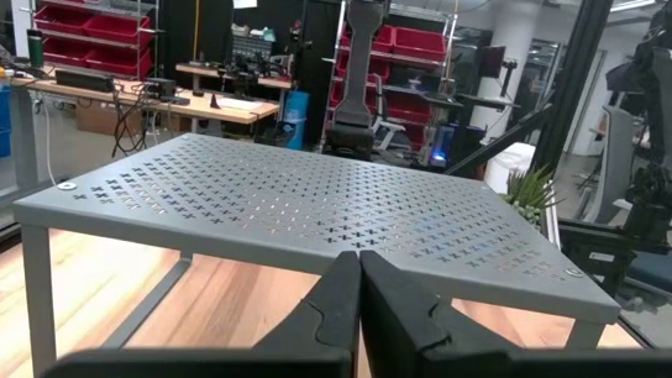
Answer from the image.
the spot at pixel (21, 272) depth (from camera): 1.3 feet
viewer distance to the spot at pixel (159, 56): 15.4 feet
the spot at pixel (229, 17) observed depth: 14.9 feet
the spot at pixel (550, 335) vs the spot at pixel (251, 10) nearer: the spot at pixel (550, 335)
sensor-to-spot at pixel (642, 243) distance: 2.6 feet
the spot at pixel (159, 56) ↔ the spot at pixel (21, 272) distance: 16.2 feet
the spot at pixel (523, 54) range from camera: 13.4 feet
